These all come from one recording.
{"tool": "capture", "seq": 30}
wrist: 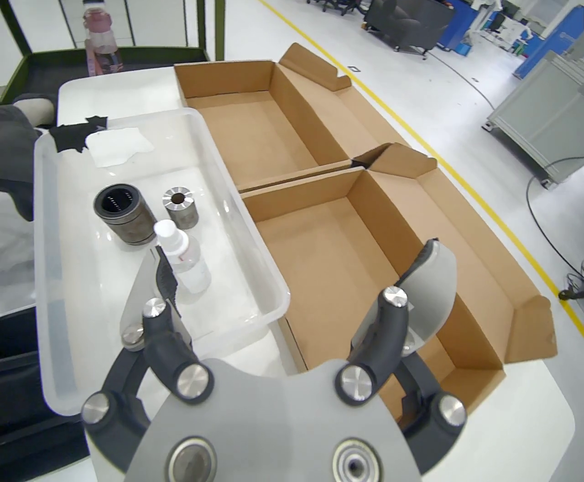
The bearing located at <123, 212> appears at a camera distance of 24.3 centimeters.
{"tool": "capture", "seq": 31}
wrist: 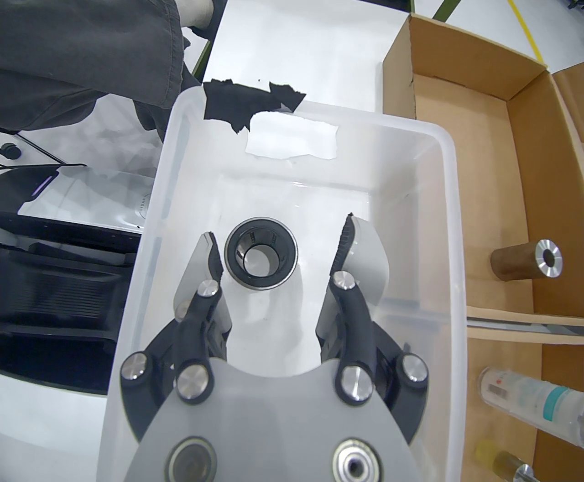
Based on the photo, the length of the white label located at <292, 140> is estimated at 7.1 centimeters.
